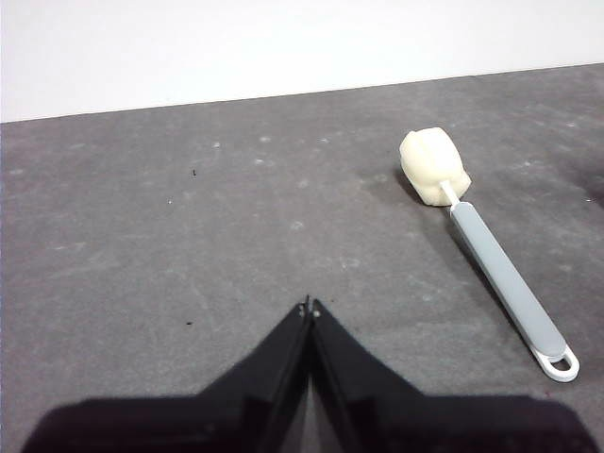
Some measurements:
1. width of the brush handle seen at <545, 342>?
About 0.019 m across.
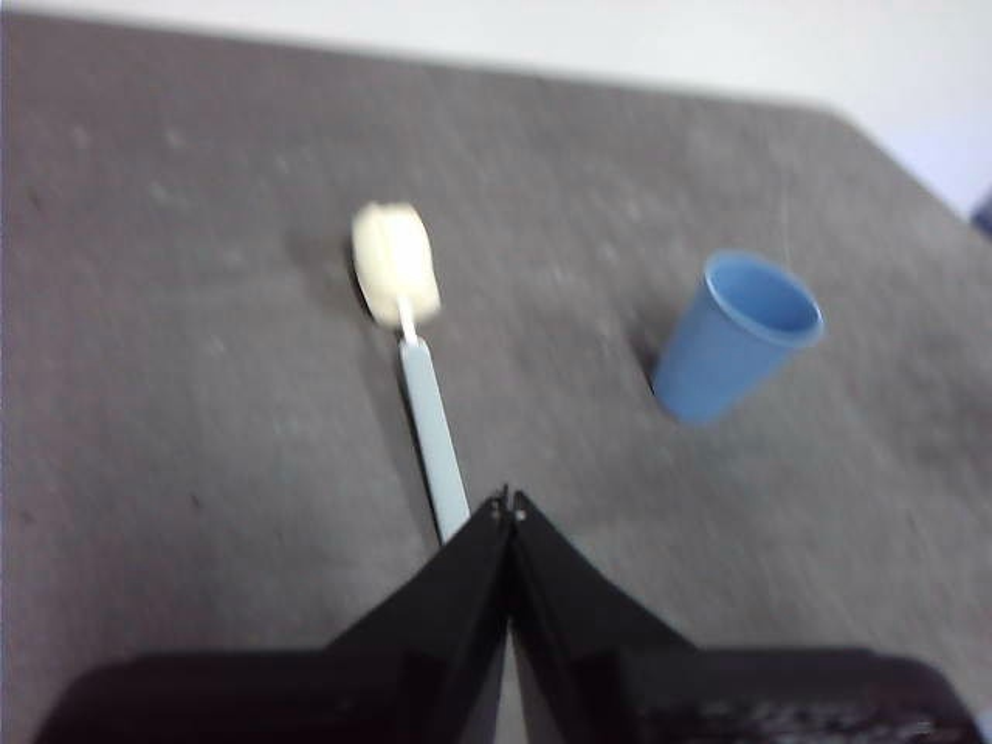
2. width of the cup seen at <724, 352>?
About 0.071 m across.
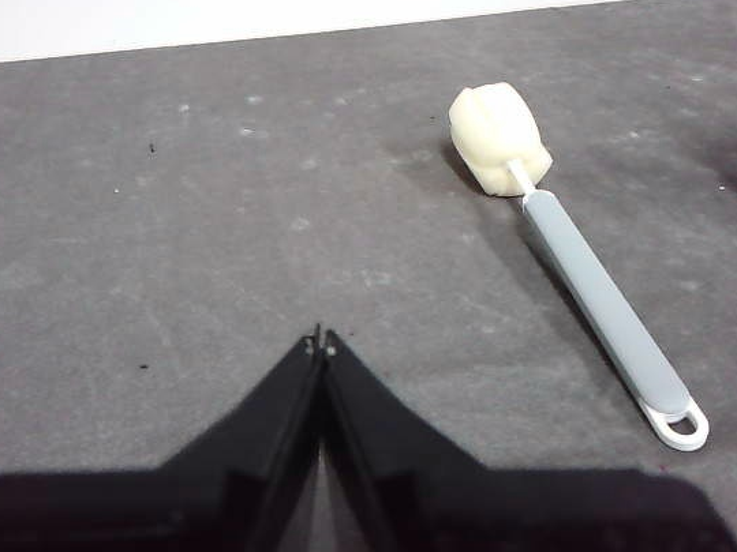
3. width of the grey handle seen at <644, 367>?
About 0.019 m across.
